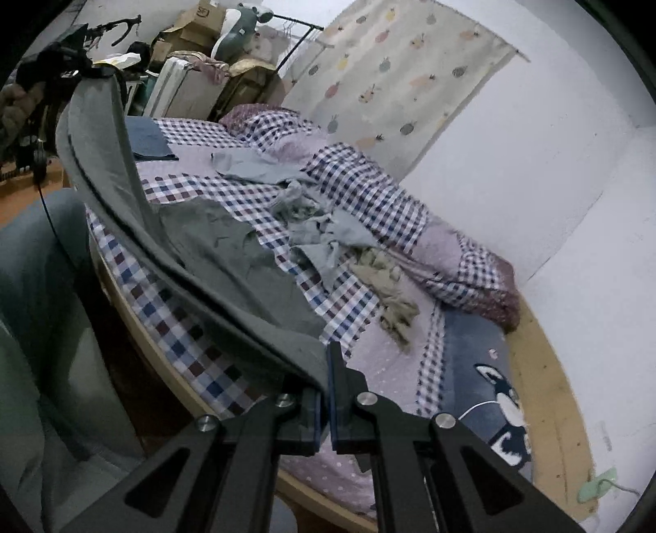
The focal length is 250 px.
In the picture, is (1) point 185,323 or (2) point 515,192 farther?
(2) point 515,192

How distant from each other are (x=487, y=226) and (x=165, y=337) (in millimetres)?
1624

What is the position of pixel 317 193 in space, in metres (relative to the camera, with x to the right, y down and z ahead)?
(-0.028, -0.402, 1.076)

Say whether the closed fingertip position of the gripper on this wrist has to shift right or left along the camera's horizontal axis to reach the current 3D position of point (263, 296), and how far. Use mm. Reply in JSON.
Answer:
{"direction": "left", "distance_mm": 123}

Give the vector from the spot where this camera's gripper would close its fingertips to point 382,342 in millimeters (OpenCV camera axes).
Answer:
(170, 134, 582)

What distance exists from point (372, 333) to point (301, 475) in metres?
0.443

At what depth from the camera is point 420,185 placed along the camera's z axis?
1.371 m

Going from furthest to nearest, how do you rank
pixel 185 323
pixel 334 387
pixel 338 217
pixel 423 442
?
pixel 338 217
pixel 185 323
pixel 334 387
pixel 423 442

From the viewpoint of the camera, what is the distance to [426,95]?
44.43 inches

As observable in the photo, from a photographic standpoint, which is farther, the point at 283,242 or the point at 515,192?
the point at 515,192

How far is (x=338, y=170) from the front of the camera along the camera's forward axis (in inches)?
42.51

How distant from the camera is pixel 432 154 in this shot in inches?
49.97

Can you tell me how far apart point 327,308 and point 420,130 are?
1281mm

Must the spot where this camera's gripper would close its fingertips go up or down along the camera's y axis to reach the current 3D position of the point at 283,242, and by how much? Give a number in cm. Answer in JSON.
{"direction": "up", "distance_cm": 15.5}

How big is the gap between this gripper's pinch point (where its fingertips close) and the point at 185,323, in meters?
0.374

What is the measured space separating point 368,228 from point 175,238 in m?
0.860

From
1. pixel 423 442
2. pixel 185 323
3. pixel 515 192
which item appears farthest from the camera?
pixel 515 192

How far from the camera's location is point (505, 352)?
2.822 feet

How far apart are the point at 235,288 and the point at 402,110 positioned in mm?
1470

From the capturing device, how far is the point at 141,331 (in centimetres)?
37.8

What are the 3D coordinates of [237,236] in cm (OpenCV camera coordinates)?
(-20.3, -11.0, 56.4)

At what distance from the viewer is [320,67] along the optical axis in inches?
50.15

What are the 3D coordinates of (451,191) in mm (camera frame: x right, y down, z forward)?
(763, -551, 1305)

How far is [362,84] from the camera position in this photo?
1240 millimetres

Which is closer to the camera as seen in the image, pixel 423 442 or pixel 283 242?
pixel 423 442

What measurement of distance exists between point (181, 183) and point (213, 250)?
0.964 feet

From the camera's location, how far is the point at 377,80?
119.5 centimetres
